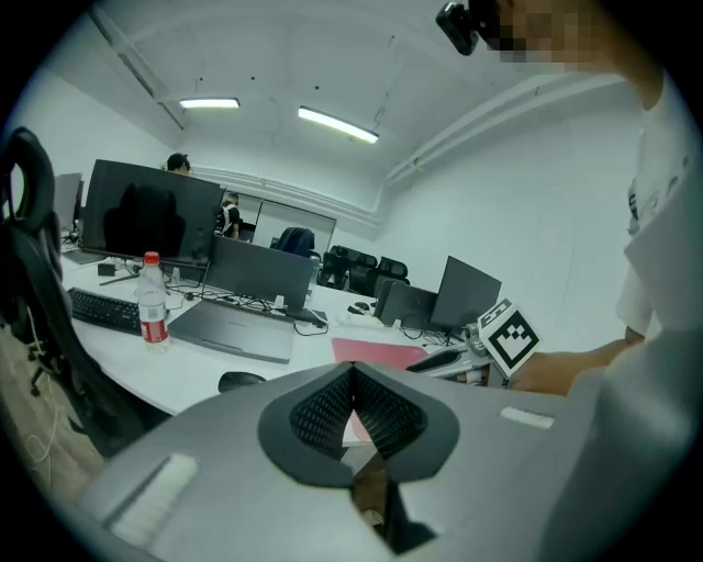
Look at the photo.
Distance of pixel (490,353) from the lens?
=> About 0.5 ft from the camera.
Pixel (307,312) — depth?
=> About 2.3 ft.
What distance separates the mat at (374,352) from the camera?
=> About 1.9 ft from the camera.
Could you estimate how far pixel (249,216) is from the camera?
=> Roughly 10.7 ft.
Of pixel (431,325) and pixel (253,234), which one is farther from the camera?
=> It would be pixel (253,234).
